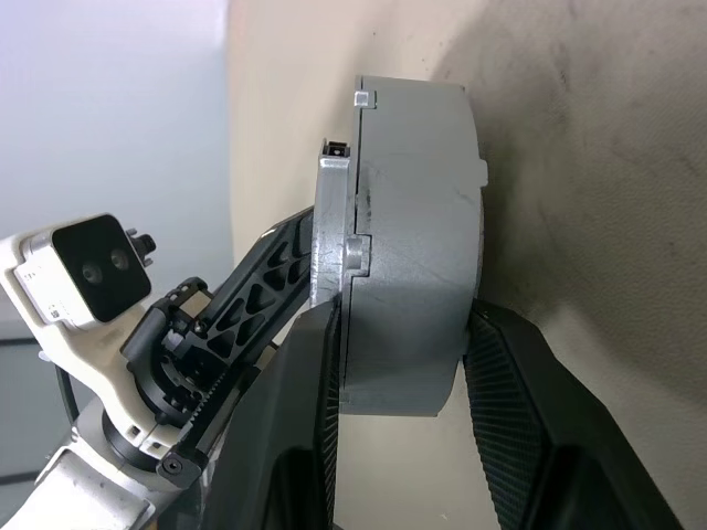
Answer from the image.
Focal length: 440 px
<question>Guess how far point (384, 334) is from the lens. Roughly is fine.</question>
<answer>9 cm.</answer>
<question>Say which is nearer to the lens: point (146, 505) or point (697, 321).</question>
<answer>Point (697, 321).</answer>
<question>Can you measure point (277, 248) to point (146, 505)? Roughly is fine.</question>
<answer>13 cm.</answer>
<question>Would you say point (550, 104) or point (277, 248) is farther from the camera?</question>
<answer>Point (277, 248).</answer>
<question>I need the actual distance from point (384, 334) to point (580, 296), not the on-screen one. Roughly is fine.</question>
<answer>5 cm.</answer>
<question>Is point (415, 378) more distant from the camera than 4 cm? Answer yes or no.</question>
<answer>Yes.</answer>
